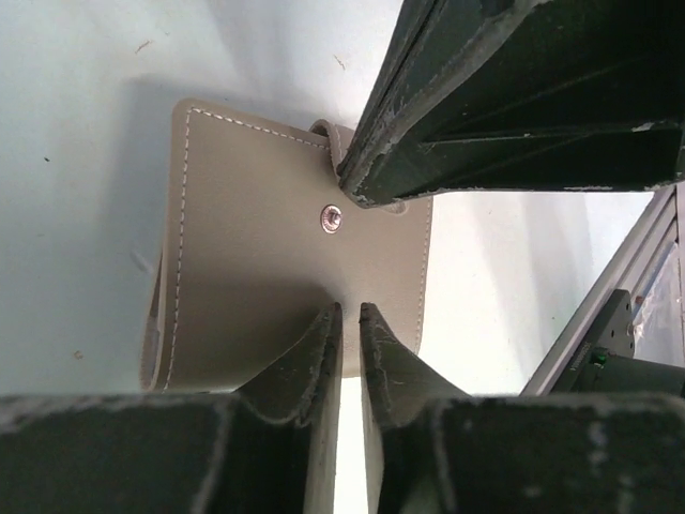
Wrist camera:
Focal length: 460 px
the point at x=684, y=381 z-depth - 285 millimeters
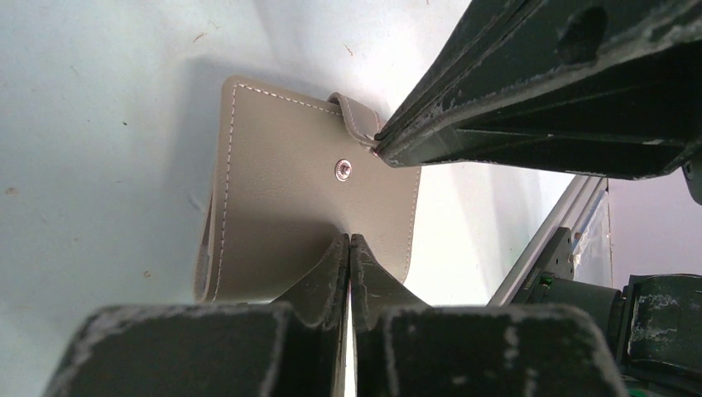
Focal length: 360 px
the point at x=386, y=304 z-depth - 78 millimeters
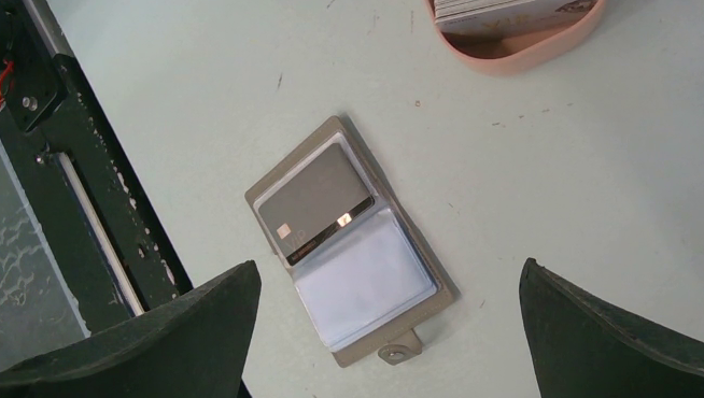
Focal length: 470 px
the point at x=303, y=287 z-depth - 350 millimeters
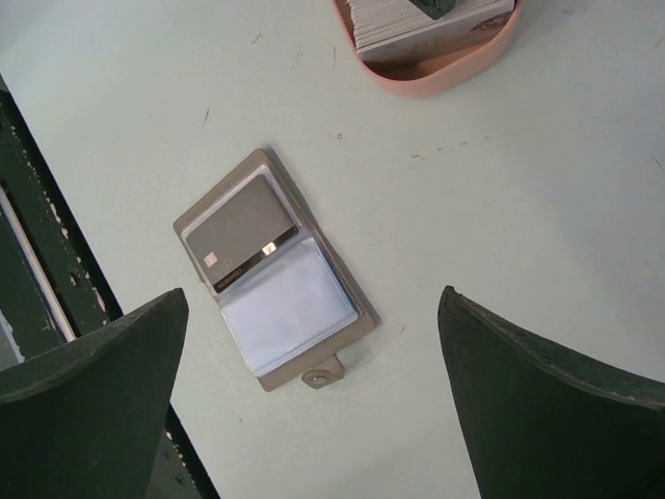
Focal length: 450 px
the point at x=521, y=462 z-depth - 91 millimeters
